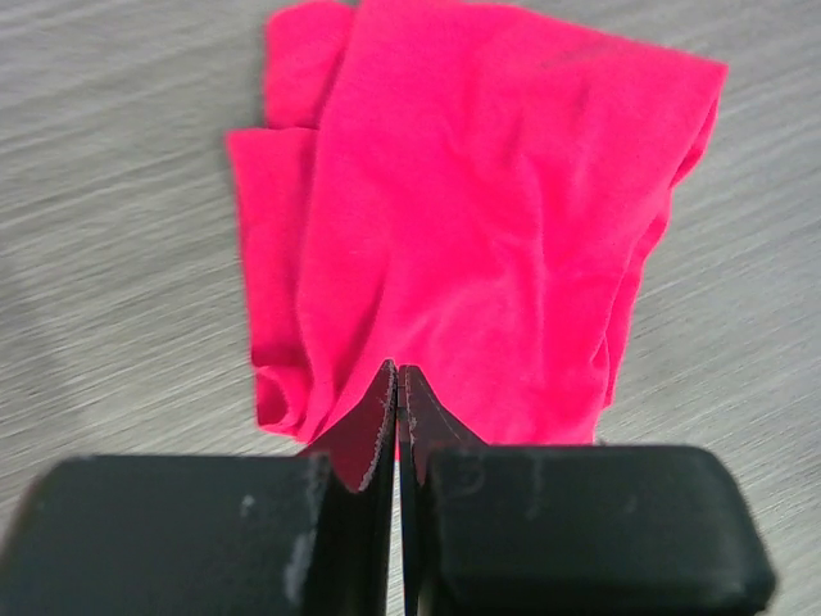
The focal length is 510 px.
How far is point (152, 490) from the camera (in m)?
0.03
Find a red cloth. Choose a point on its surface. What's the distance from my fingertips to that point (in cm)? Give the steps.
Where the fingertips would meet: pixel (400, 372), depth ≈ 14.9 cm
Red cloth: pixel (459, 173), depth ≈ 22.9 cm
Forward = object depth - fingertip depth = 22.9 - 14.9 = 8.0 cm
Right of the fingertips ≈ 2.5 cm
Down from the fingertips ≈ -8.1 cm
Straight-line distance = √(forward² + right² + down²) = √(8.0² + 2.5² + (-8.1)²) = 11.7 cm
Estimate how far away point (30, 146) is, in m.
0.20
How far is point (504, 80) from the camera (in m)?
0.22
